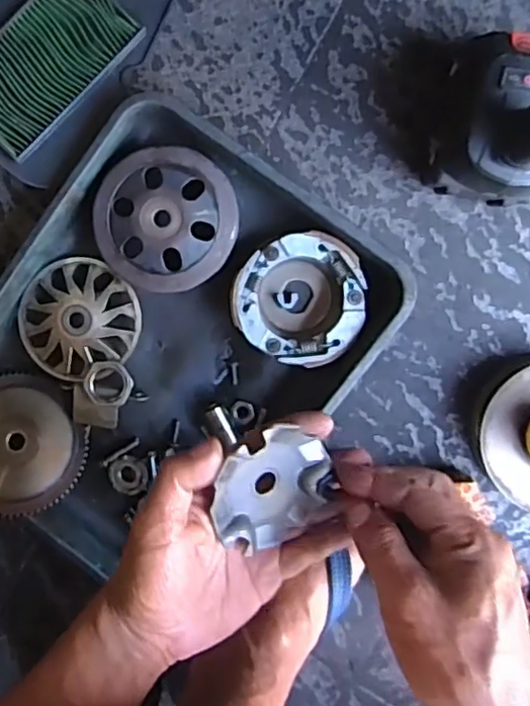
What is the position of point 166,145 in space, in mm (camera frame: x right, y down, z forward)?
(-85, -172, 488)

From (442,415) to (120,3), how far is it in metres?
0.42

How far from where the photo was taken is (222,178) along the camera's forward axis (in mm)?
480

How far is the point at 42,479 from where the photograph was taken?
0.52 metres

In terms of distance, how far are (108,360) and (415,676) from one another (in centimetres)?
30.8

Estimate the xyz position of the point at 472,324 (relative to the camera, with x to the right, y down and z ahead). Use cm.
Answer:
(16.0, -2.9, 54.8)

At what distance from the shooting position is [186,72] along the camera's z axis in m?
0.49

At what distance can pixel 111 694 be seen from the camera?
13.80 inches

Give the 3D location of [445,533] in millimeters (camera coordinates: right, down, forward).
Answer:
(86, 89, 356)

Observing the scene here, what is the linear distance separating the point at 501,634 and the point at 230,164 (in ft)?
1.18

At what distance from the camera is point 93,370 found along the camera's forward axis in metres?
0.52

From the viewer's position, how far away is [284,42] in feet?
1.62

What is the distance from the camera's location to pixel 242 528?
381 millimetres

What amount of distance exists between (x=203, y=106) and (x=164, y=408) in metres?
0.26

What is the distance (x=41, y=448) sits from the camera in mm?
519

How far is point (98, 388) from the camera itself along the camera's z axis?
0.52 metres

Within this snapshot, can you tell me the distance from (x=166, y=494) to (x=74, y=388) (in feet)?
0.72
